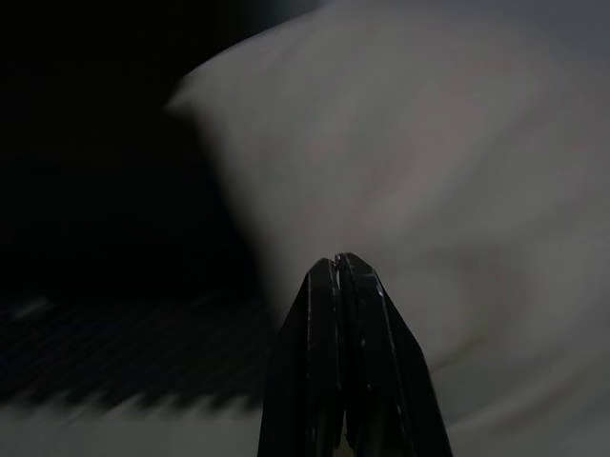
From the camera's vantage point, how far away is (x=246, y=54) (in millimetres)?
305

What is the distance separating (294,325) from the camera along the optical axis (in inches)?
3.24

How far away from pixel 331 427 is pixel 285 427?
0.033ft

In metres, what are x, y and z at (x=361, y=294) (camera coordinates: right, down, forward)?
(0.011, 0.014, 0.083)

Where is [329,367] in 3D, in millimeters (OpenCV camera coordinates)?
(4, 25, 69)

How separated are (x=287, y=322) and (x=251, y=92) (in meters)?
0.23

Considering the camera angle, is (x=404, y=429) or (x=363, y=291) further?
(x=363, y=291)

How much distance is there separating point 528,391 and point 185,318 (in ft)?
2.59

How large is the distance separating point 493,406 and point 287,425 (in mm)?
64

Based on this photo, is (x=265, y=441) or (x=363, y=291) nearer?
(x=265, y=441)

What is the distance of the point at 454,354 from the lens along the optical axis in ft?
0.34

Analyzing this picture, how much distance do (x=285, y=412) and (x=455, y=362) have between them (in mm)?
58

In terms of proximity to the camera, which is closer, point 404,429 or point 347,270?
point 404,429

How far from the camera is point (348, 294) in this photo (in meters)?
0.09

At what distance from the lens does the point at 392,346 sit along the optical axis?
0.07 metres

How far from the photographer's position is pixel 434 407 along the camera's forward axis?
0.214ft

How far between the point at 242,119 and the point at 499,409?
24.1cm

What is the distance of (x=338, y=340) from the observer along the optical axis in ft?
0.25

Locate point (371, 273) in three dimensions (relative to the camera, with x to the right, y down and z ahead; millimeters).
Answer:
(15, 11, 92)

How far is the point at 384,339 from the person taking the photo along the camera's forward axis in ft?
0.24

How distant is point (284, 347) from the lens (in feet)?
0.25
